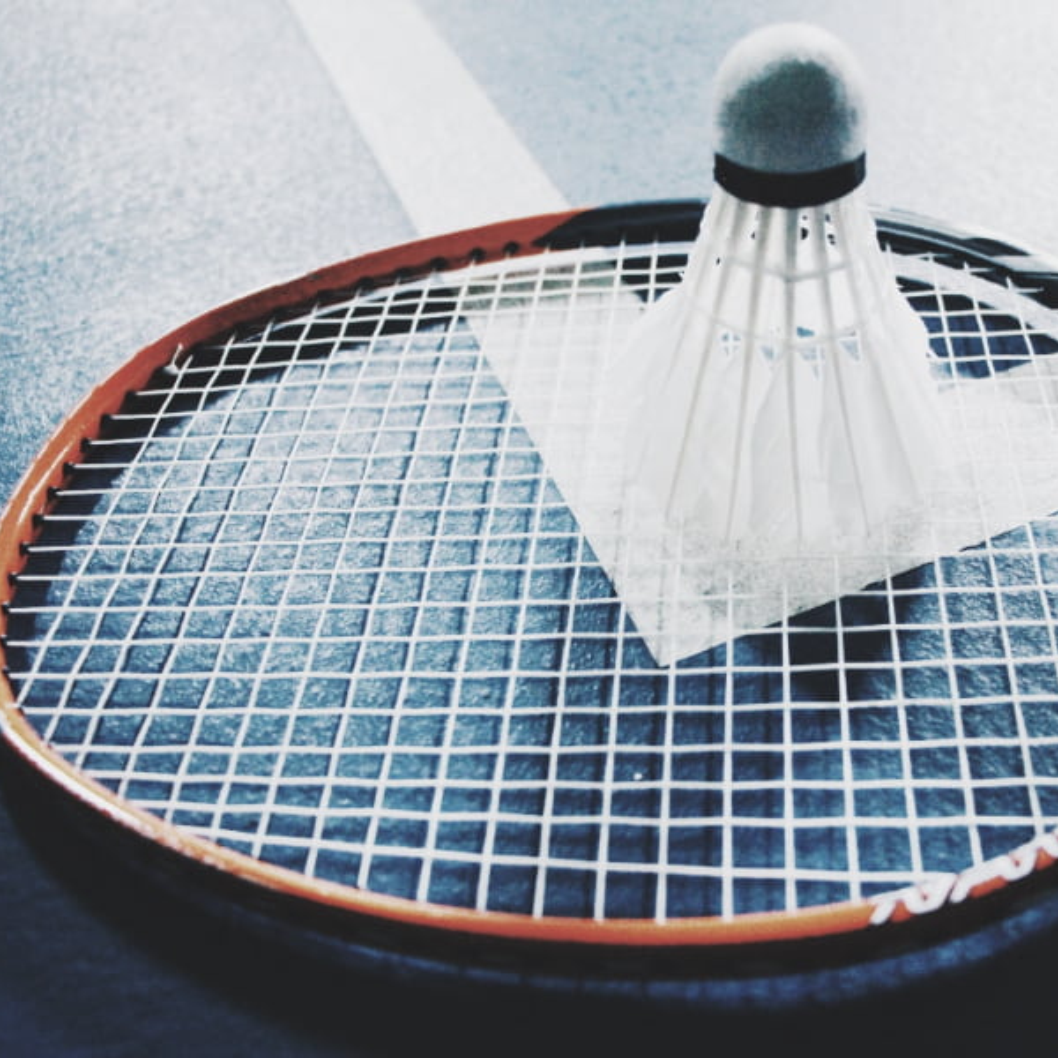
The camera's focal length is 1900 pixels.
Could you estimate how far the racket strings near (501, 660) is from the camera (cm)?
37.0
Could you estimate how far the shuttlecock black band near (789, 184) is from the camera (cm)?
30.8
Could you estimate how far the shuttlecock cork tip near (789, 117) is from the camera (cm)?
30.1
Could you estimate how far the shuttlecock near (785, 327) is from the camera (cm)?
33.1
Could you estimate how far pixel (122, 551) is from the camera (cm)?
39.8
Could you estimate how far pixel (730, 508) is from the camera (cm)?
36.1
